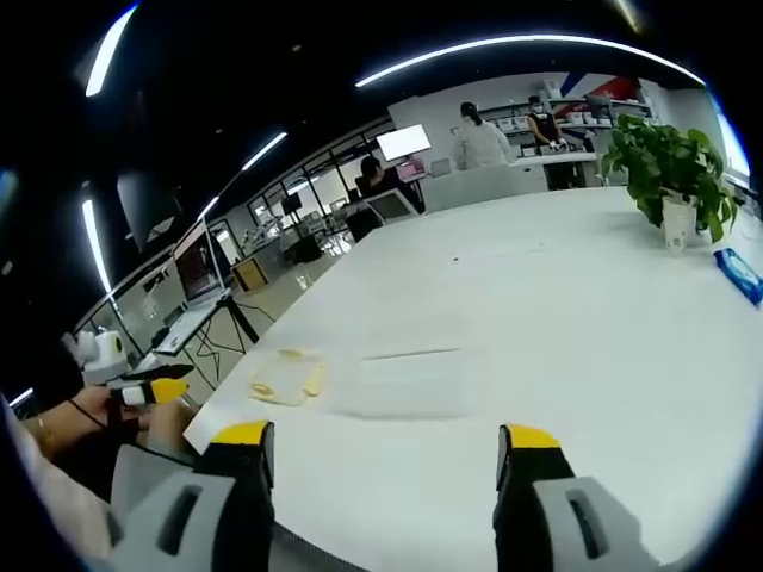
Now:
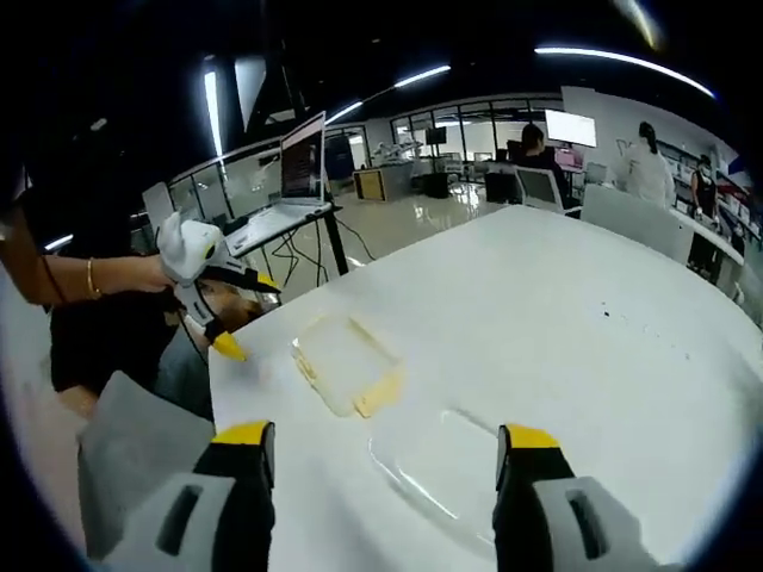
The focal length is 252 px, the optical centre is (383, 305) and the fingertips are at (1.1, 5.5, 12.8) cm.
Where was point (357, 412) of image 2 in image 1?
[308, 396]
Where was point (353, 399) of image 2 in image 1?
[303, 389]
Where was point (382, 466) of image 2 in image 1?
[343, 412]
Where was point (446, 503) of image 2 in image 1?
[403, 406]
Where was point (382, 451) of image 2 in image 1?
[338, 405]
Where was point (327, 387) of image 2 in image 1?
[284, 394]
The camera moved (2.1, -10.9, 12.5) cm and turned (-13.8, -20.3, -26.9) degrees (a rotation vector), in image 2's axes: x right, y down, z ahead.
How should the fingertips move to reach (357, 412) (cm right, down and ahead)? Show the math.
Same point in image 1: (308, 396)
Lens distortion: small
Corrected for the turn = (308, 396) rotated by (13.8, 20.3, 26.9) degrees = (382, 311)
Disparity in y = 311 - 412 = -101 px
Pixels from centre = 311 - 305 = 6 px
Depth = (focal length · move down - pixels from centre · move ahead) / disparity = (252 · (-10.9) - 6 · 12.5) / (-101) = (-2746.8 - 75) / (-101) = -2821.8 / (-101) = 27.9 cm
Right of the camera ≈ -3.1 cm
Down from the camera ≈ 12.8 cm
Offset = (right, down, depth) - fingertips = (-3.1, 12.8, 27.9) - (1.1, 5.5, 12.8) = (-4.2, 7.3, 15.1) cm
If I closed now, would that point be between the fingertips? no
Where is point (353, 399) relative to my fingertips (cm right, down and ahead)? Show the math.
Same point in image 1: (303, 389)
Lens distortion: small
Corrected for the turn = (303, 389) rotated by (13.8, 20.3, 26.9) degrees = (380, 303)
Disparity in y = 303 - 399 = -96 px
Pixels from centre = 303 - 305 = -2 px
Depth = (focal length · move down - pixels from centre · move ahead) / disparity = (252 · (-10.9) - (-2) · 12.5) / (-96) = (-2746.8 - (-25)) / (-96) = -2721.8 / (-96) = 28.4 cm
Right of the camera ≈ -3.6 cm
Down from the camera ≈ 11.2 cm
Offset = (right, down, depth) - fingertips = (-3.6, 11.2, 28.4) - (1.1, 5.5, 12.8) = (-4.7, 5.7, 15.6) cm
If I closed now, would that point be between the fingertips? no
